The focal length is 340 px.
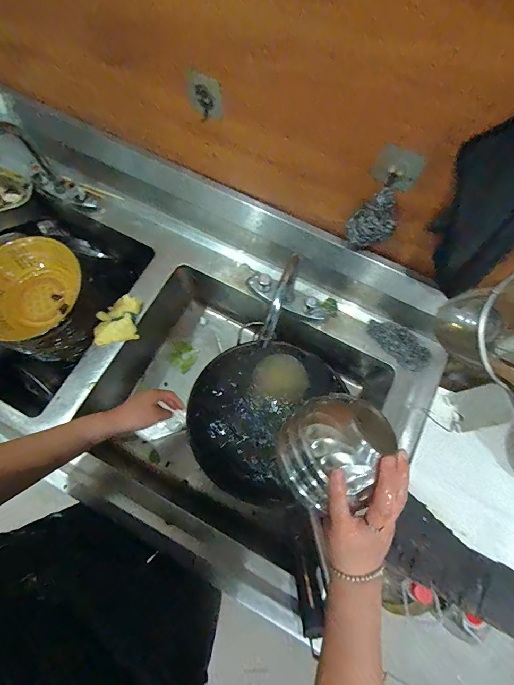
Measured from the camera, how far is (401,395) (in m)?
0.630

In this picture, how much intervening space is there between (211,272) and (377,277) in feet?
1.070

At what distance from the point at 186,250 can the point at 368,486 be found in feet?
1.854

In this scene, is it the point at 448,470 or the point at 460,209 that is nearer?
the point at 460,209

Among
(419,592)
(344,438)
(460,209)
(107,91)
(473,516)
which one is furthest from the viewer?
(419,592)

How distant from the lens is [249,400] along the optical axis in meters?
0.740

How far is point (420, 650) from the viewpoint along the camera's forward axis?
1053 millimetres

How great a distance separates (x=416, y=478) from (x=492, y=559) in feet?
0.508

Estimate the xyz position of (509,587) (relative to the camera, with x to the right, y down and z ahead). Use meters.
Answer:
(0.394, 0.381, 0.533)

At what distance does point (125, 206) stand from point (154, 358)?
34.2cm

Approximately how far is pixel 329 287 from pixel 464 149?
13.50 inches

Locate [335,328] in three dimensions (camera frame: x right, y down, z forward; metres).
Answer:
(0.153, -0.026, 0.667)

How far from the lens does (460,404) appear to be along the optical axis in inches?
23.88

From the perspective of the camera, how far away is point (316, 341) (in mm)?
912

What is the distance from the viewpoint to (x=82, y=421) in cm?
47.7

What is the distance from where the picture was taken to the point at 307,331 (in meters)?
0.914

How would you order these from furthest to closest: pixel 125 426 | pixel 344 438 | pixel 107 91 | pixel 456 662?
pixel 456 662
pixel 107 91
pixel 125 426
pixel 344 438

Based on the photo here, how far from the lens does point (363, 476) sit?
12.36 inches

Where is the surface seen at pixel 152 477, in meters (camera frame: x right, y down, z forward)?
(-0.228, 0.293, 0.744)

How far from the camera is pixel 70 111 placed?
0.667m

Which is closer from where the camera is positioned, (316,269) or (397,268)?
(397,268)

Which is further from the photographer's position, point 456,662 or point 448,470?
point 456,662

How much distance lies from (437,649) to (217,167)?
1.473 m
